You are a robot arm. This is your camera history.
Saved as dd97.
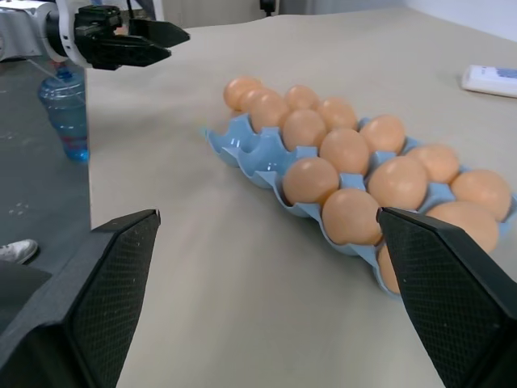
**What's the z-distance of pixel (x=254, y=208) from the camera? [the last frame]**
28.2 cm

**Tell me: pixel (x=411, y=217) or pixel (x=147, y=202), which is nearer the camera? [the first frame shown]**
pixel (x=411, y=217)

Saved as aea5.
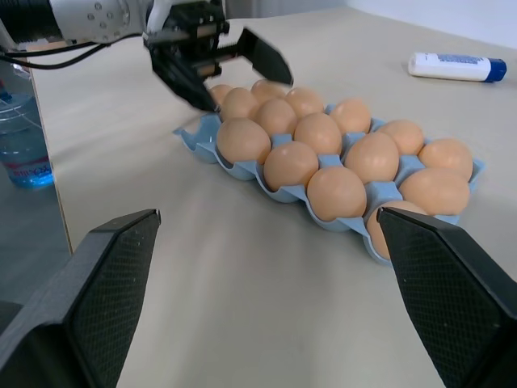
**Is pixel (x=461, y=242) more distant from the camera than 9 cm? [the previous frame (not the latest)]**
nope

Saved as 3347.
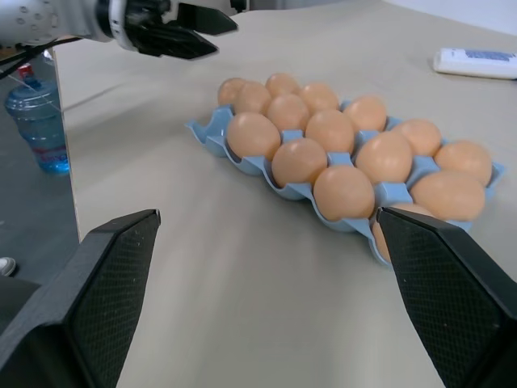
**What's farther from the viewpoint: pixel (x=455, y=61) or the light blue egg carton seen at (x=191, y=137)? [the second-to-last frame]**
pixel (x=455, y=61)

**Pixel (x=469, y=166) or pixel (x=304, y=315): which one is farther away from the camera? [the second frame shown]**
pixel (x=469, y=166)

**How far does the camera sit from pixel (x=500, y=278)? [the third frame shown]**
6.1 cm

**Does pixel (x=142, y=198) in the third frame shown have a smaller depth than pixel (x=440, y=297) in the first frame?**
nope

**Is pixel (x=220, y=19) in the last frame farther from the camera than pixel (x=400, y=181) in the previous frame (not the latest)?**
yep

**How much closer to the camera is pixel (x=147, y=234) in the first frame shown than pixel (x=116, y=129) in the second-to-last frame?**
28.6 cm

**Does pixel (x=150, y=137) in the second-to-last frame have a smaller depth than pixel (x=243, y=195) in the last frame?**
nope

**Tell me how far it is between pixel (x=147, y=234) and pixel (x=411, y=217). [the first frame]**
7.4 cm

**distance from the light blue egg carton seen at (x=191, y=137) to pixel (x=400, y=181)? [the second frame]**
19.6 cm

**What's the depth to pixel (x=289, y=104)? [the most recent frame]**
30.9 cm

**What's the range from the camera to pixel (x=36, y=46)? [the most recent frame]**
31.2 cm

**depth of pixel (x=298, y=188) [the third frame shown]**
24.2 cm

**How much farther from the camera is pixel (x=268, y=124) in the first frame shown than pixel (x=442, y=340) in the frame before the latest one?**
25.5 cm

